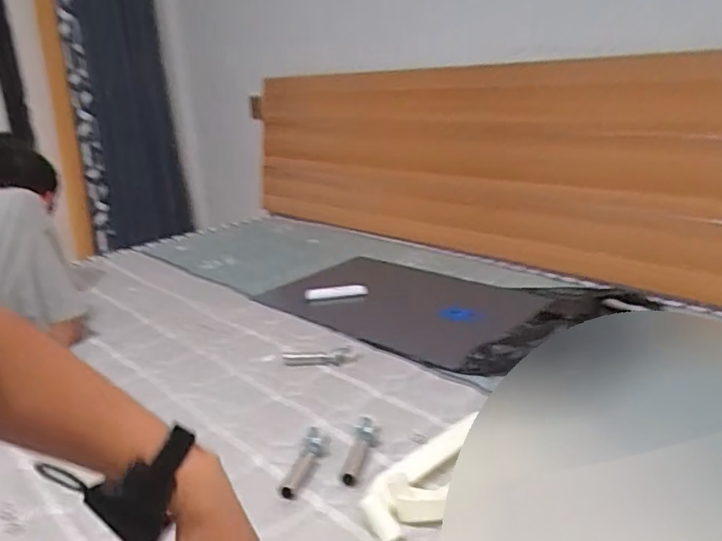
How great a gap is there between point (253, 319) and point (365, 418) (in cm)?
42.6

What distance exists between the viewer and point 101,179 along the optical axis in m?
1.936

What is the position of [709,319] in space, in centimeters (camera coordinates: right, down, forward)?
(67.3, 9.5, 108.8)

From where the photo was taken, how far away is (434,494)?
643 millimetres

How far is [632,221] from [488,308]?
369 mm

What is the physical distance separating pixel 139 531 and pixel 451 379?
1.968 ft

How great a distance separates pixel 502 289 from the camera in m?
1.353

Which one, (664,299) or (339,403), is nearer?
(339,403)

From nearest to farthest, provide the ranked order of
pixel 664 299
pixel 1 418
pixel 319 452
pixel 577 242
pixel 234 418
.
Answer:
pixel 1 418
pixel 319 452
pixel 234 418
pixel 664 299
pixel 577 242

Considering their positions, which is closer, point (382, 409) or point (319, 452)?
point (319, 452)

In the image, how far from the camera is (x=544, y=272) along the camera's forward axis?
1.305 metres

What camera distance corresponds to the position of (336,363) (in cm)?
98.4

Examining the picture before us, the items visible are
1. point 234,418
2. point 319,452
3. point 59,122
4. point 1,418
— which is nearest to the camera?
point 1,418

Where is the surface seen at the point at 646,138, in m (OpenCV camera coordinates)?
(0.542, -0.251, 1.071)

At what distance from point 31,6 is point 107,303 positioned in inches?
60.53

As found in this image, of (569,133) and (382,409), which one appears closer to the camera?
(382,409)

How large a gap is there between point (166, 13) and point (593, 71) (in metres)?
1.871

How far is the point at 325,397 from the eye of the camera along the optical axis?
2.952 ft

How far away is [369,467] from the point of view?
738 millimetres

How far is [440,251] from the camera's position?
144.6 cm

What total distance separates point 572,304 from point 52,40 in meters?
2.146

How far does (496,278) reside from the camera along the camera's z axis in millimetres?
1365

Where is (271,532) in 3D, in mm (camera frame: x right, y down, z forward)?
(-103, 302, 649)
